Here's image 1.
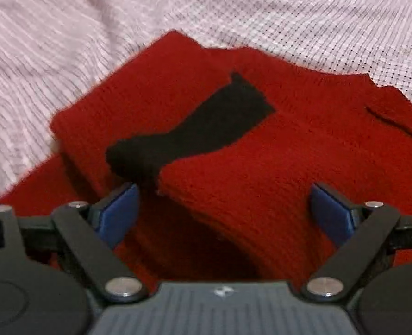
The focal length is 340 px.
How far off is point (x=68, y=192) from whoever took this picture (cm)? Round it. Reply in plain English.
Along the camera's viewing axis, point (x=68, y=192) is 19 centimetres out.

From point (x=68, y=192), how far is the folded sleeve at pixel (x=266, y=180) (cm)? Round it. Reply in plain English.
The vector from point (x=68, y=192) to the folded sleeve at pixel (x=266, y=180) has a length of 11 centimetres.

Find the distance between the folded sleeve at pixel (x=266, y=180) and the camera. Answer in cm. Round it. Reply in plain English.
The z-distance from the camera to the folded sleeve at pixel (x=266, y=180) is 15 centimetres.

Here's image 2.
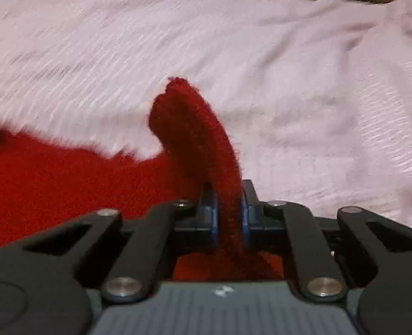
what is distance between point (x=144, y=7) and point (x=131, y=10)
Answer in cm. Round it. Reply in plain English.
Measured in 3D, the distance from point (x=144, y=7) to point (x=131, y=10) is 6 centimetres.

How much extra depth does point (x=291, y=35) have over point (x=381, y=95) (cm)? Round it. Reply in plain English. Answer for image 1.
From the viewpoint, point (x=291, y=35) is farther than point (x=381, y=95) by approximately 6 centimetres.

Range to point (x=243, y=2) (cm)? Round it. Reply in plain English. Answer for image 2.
Relative to the camera, point (x=243, y=2) sits at a depth of 99 centimetres.

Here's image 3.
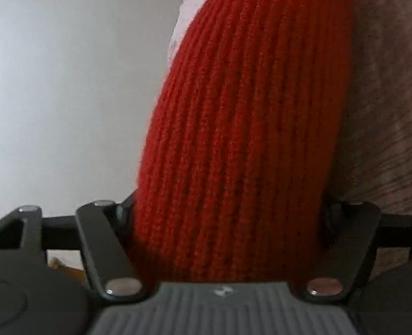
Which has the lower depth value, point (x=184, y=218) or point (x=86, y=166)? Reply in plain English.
Between point (x=184, y=218) and point (x=86, y=166), the one that comes first in depth is point (x=184, y=218).

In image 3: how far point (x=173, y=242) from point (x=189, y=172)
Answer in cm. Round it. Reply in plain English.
The estimated distance from point (x=189, y=172) to point (x=173, y=242) is 2 centimetres.

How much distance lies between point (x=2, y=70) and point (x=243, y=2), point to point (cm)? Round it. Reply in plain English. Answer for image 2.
The segment joining point (x=2, y=70) and point (x=243, y=2) has a length of 78 centimetres.

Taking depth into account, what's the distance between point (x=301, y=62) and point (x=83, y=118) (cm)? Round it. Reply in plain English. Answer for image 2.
The vector from point (x=301, y=62) to point (x=83, y=118) has a length of 34 centimetres.

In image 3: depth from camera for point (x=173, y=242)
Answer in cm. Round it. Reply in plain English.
The camera is separated from point (x=173, y=242) by 10 centimetres.

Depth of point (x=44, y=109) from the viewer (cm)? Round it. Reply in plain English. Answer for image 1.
From where the picture was taken, point (x=44, y=109) is about 25 centimetres away.

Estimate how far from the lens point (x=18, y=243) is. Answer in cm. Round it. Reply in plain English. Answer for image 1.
Point (x=18, y=243) is at a depth of 7 centimetres.

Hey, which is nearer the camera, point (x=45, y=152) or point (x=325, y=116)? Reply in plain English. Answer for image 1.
Out of point (x=45, y=152) and point (x=325, y=116), closest to the camera is point (x=45, y=152).

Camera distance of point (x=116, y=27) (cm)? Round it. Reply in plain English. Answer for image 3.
The depth at point (x=116, y=27) is 238 centimetres.

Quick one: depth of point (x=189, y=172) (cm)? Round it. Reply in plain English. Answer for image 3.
Point (x=189, y=172) is at a depth of 10 centimetres.

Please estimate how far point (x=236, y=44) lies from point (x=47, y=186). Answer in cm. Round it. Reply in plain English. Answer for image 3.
The distance separating point (x=236, y=44) and point (x=47, y=186) is roughly 214 centimetres.

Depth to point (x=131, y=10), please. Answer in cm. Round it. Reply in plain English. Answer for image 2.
The camera sees point (x=131, y=10) at a depth of 83 centimetres.

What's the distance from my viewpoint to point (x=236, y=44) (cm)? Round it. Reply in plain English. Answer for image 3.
The depth at point (x=236, y=44) is 11 centimetres.

